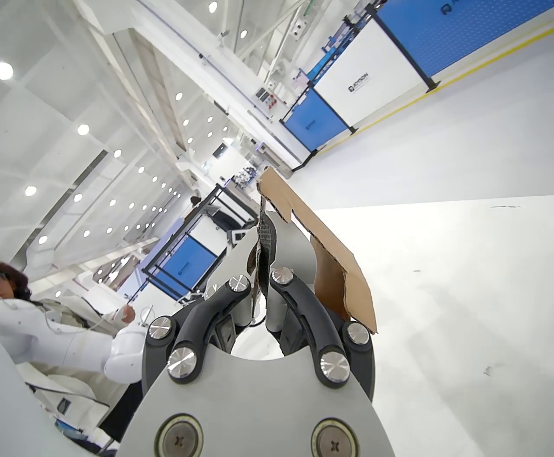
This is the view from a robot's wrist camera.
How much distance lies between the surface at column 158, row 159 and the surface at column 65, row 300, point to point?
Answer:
586 cm.
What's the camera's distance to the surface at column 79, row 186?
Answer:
430 cm.
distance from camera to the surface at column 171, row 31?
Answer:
307 cm.
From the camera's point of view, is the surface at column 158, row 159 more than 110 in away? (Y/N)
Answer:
Y.
